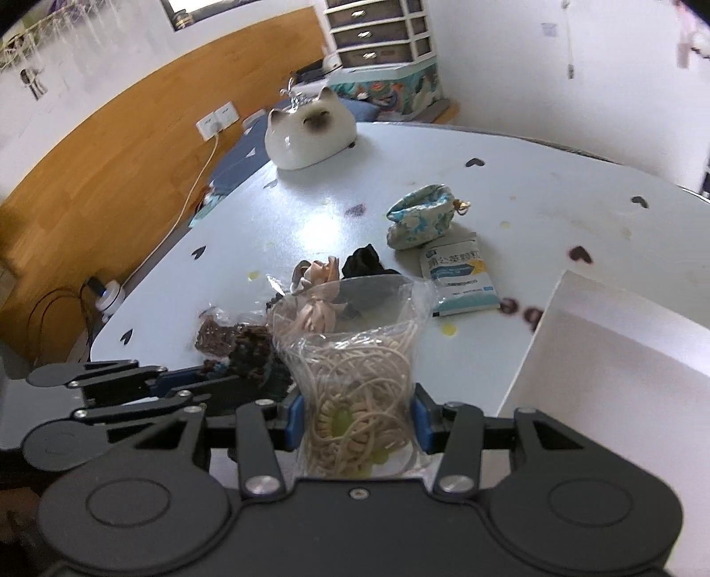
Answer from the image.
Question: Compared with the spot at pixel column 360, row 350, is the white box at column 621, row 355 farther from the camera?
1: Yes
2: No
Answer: 1

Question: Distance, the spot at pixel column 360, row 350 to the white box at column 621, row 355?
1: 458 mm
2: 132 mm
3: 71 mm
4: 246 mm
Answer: 4

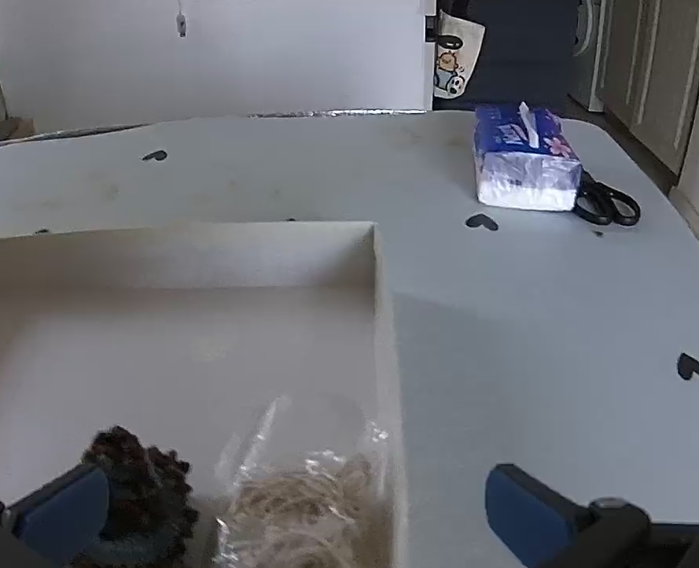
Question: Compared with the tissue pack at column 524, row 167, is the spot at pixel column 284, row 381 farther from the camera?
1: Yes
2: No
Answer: 2

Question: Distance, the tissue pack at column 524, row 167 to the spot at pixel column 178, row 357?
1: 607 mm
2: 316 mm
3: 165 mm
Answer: 2

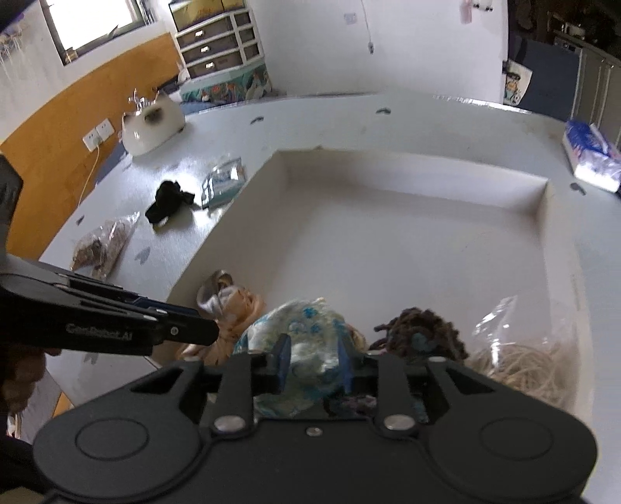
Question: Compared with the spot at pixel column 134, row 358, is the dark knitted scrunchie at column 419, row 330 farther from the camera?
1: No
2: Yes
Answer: 1

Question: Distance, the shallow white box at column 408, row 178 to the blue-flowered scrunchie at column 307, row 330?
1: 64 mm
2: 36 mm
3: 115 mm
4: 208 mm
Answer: 4

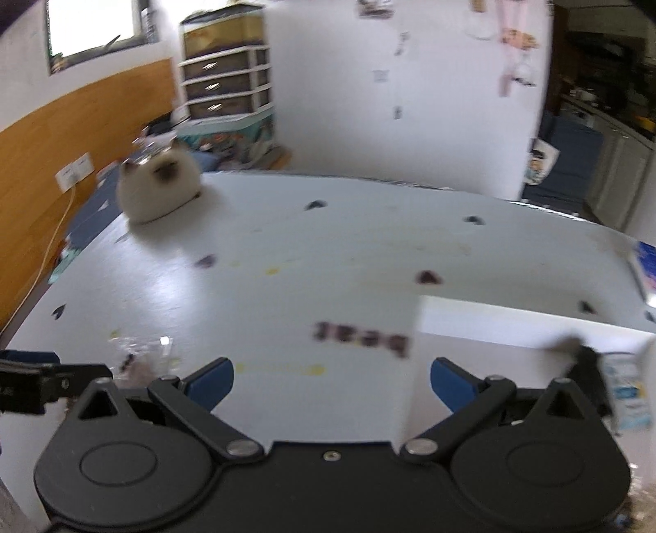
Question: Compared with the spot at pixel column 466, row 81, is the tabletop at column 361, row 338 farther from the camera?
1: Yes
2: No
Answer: 2

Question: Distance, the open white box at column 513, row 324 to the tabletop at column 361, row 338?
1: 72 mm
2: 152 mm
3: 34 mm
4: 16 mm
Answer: 2

